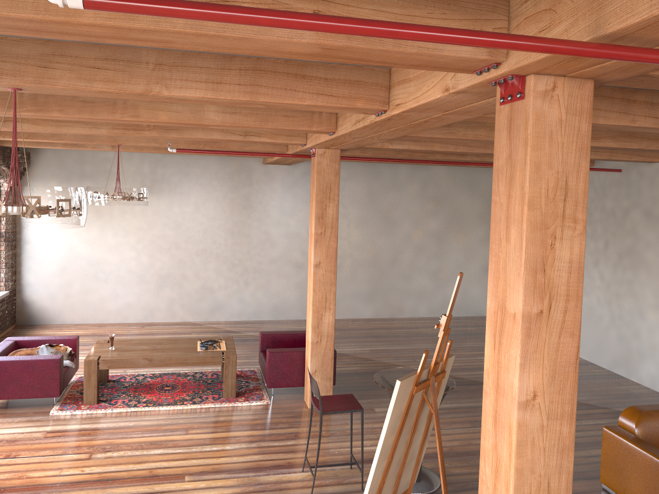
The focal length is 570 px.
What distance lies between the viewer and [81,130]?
19.8 ft

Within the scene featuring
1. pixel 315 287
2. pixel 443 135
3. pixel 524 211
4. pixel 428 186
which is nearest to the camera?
pixel 524 211

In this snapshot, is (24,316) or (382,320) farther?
(382,320)

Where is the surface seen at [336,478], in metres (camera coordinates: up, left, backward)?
(-2.32, -0.06, -5.14)

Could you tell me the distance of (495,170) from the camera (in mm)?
2589

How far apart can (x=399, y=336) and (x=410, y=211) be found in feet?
9.15

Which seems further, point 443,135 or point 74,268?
point 74,268

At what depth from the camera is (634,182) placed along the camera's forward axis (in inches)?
325

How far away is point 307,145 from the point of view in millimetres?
6548

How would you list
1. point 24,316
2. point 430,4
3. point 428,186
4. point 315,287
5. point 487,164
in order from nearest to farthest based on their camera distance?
1. point 430,4
2. point 315,287
3. point 487,164
4. point 24,316
5. point 428,186

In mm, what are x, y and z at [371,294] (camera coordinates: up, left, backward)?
(-1521, -871, -11776)

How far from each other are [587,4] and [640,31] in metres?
0.20

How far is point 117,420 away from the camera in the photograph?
246 inches

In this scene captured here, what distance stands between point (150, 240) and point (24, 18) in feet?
30.1

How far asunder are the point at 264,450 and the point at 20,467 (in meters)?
2.20

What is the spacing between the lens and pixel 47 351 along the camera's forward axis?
6.80 metres

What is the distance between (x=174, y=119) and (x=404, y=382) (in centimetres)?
298

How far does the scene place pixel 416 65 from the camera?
2.42 metres

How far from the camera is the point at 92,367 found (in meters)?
6.61

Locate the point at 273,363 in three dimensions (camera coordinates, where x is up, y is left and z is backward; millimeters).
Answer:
(-1744, 689, -6975)

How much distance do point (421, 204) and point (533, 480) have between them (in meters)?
9.66

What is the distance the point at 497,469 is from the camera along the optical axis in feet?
8.28

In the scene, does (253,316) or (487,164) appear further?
(253,316)
